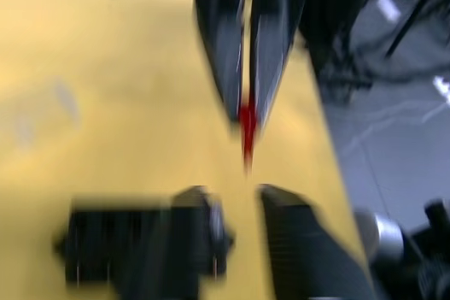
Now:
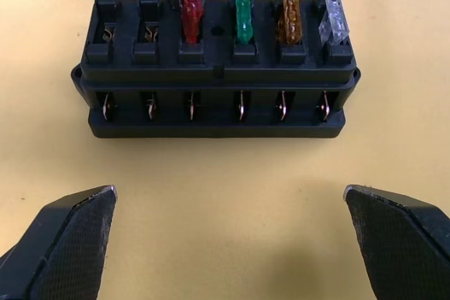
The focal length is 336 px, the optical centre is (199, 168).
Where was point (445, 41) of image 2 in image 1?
hidden
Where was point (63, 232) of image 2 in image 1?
on the gripper
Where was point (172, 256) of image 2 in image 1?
out of view
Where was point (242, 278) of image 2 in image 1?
out of view
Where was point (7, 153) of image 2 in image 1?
out of view
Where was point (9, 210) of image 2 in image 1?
out of view
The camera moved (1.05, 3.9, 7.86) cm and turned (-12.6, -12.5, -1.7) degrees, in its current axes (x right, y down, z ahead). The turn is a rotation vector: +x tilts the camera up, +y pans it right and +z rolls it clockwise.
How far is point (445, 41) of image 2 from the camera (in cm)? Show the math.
Same point in image 1: hidden, so can't triangulate
Depth by eye ≈ 14.8 cm
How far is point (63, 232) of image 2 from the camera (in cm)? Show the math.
Same point in image 1: it moves with the camera, so can't triangulate
Depth by eye ≈ 6.7 cm
